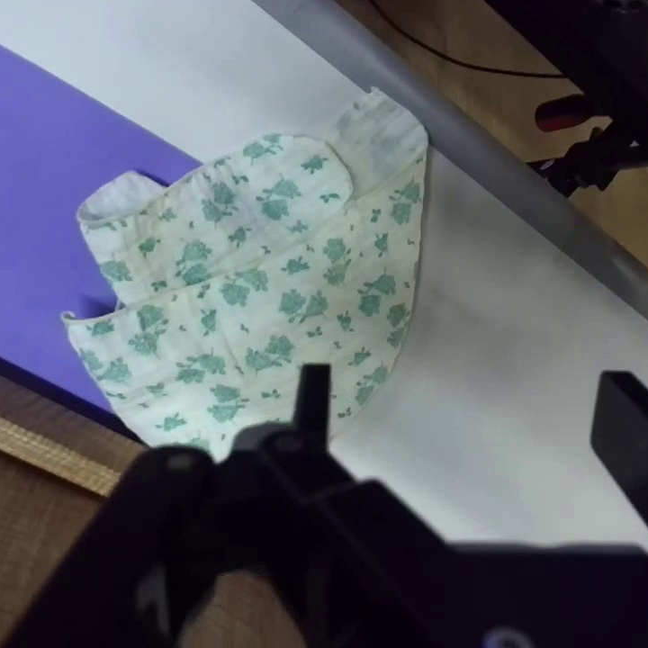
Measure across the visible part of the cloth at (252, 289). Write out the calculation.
Real span: about 20.8 cm
Edges: (76, 348), (418, 234)
Span in the image = sqrt((418 - 76)^2 + (348 - 234)^2) = 360 px
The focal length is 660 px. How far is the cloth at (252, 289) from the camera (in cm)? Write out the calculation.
Distance from the camera = focal length * real span / span in the image = 660 * 20.8 / 360 = 38.1 cm
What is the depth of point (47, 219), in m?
0.339
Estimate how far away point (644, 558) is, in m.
0.096
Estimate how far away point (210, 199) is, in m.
0.362
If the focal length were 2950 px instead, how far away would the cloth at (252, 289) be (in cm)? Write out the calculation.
Distance from the camera = focal length * real span / span in the image = 2950 * 20.8 / 360 = 170.4 cm
